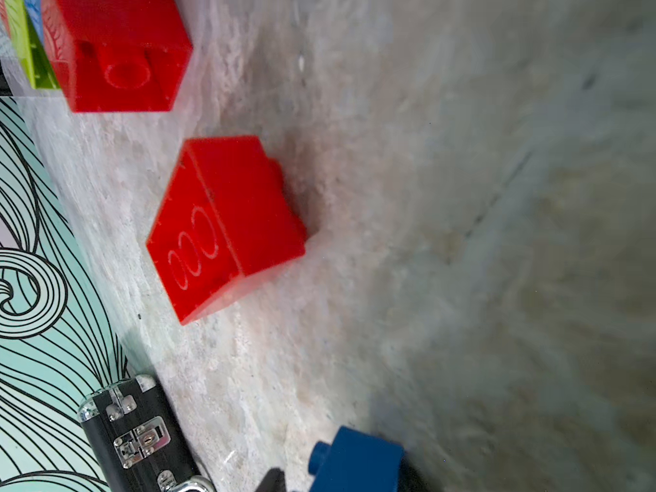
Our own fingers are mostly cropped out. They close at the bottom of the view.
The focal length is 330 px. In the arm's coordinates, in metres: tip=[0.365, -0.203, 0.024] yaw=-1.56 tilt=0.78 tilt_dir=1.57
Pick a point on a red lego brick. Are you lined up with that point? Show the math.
Red lego brick: pixel (117, 43)
Going straight down, the gripper lands at: (340, 478)
Offset right in the image ≈ -0.070 m
Offset up in the image ≈ 0.105 m
Image right, in the arm's axes = (cos(yaw), sin(yaw)) = (cos(-1.56), sin(-1.56)) = (0.011, -1.000)
Image up, in the arm's axes = (-sin(yaw), cos(yaw)) = (1.000, 0.011)
Move = offset right × image right + offset up × image up = -0.070 × (0.011, -1.000) + 0.105 × (1.000, 0.011) = (0.104, 0.071) m
New position = tip + move = (0.365, -0.203) + (0.104, 0.071) = (0.469, -0.132) m
Length of the move = √(0.104² + 0.071²) = 0.126 m
Lined up (within 0.02 m)? 0.126 ≥ 0.02, so no
